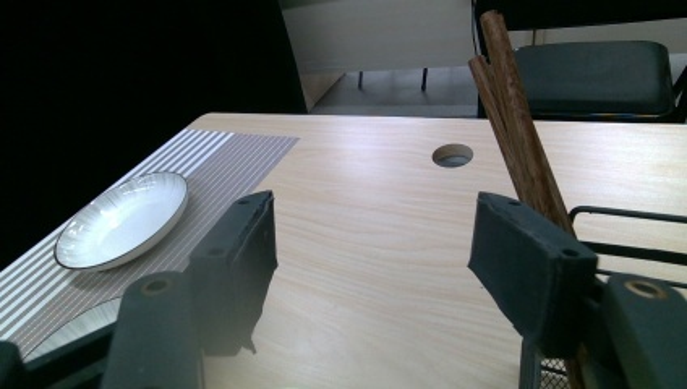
- What is the true 3D distance from the chopsticks near 511,104 to pixel 494,183?
- ~26.0 centimetres.
- With the chopsticks near 511,104 as zero, what's the depth of pixel 204,169?
- ~42.6 centimetres.
- I'd like the distance from the camera to pixel 209,120.
- ~71.4 centimetres.
- i need the depth for pixel 666,76
- ~82.5 centimetres.
- closer to camera: pixel 216,162 or pixel 448,321?
- Pixel 448,321.
